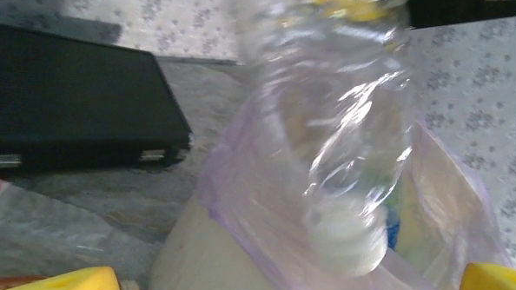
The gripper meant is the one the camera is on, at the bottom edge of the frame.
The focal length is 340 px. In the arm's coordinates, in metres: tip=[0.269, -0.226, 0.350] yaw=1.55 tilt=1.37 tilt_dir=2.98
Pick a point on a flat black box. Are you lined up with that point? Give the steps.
Flat black box: pixel (79, 95)
Where the gripper would land if it went straight down: below the picture
Offset right in the picture ≈ -0.151 m
Offset up in the picture ≈ 0.336 m
Picture right, in the arm's axes = (cos(yaw), sin(yaw)) = (cos(1.55), sin(1.55)) = (0.021, 1.000)
Picture up, in the arm's axes = (-sin(yaw), cos(yaw)) = (-1.000, 0.021)
Move = offset right × picture right + offset up × picture up = -0.151 × (0.021, 1.000) + 0.336 × (-1.000, 0.021) = (-0.339, -0.144) m
Goal = tip + move = (0.269, -0.226) + (-0.339, -0.144) = (-0.070, -0.370) m
Distance to move = √((-0.339)² + (-0.144)²) = 0.368 m
Lined up (within 0.02 m)? 0.368 ≥ 0.02, so no
